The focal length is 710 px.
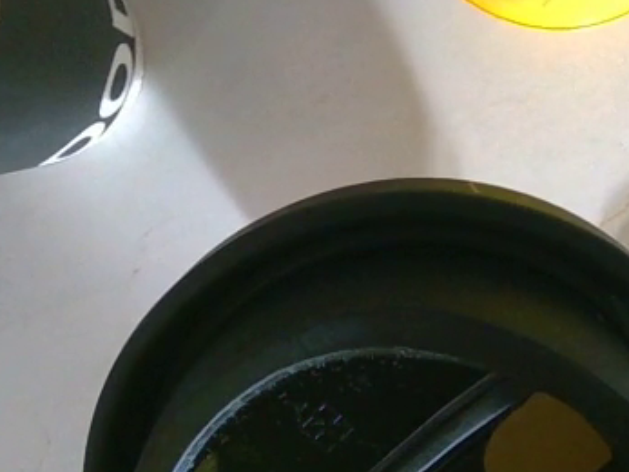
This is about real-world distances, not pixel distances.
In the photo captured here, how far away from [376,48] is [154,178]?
0.247 feet

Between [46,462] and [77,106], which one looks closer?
[77,106]

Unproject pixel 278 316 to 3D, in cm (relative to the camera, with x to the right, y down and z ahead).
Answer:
(-0.4, 0.9, 8.2)

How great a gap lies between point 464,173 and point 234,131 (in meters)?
0.07

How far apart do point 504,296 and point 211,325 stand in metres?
0.04

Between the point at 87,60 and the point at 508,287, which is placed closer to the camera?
the point at 508,287

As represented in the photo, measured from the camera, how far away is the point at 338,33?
0.679 feet

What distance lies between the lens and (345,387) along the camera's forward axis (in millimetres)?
84

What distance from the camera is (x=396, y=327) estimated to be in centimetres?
7.5

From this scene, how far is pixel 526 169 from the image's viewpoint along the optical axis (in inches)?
8.02

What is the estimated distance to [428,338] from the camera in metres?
0.07

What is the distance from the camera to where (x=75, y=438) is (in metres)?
0.23

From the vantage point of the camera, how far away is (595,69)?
0.20m

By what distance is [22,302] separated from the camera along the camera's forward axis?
0.23m

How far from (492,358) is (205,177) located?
0.506 ft

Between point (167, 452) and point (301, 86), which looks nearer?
point (167, 452)

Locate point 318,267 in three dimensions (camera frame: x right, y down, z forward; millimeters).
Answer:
(1, 4, 89)

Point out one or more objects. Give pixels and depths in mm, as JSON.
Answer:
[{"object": "takeout coffee", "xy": [421, 465], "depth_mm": 83}]
